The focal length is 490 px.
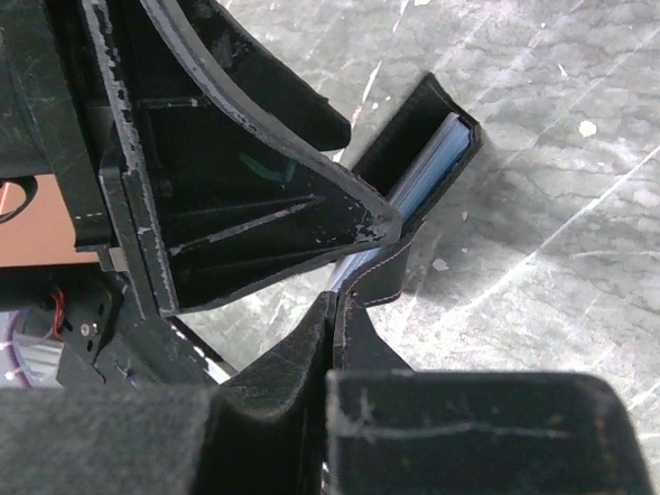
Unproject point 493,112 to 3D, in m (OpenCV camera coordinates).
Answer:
(0.081, -0.067, 0.235)

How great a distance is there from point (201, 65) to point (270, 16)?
23.2cm

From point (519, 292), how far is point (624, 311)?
0.046 m

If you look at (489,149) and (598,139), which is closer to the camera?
(598,139)

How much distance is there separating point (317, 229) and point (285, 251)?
13 mm

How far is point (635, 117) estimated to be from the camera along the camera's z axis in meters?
0.201

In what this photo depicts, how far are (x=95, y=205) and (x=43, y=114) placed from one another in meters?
0.027

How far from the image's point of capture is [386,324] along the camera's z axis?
0.269m

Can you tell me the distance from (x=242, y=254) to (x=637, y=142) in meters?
0.173

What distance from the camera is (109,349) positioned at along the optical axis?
0.407 metres

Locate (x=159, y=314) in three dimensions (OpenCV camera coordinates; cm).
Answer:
(-4.9, 1.9, 14.4)

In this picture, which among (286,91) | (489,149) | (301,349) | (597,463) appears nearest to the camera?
(597,463)

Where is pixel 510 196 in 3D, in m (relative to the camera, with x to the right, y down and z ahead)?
(0.088, -0.025, 0.231)

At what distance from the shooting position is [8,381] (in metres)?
0.493

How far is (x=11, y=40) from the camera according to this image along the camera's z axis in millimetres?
111

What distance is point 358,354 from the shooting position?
0.312 ft

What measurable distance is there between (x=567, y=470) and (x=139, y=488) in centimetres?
2.7

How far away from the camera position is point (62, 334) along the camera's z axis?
0.435 meters

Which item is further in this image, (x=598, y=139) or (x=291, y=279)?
(x=291, y=279)

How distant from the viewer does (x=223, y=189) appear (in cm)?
14.1

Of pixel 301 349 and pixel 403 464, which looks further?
pixel 301 349

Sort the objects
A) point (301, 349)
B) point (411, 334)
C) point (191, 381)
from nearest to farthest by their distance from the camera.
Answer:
point (301, 349) → point (411, 334) → point (191, 381)

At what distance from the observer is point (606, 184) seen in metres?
0.208
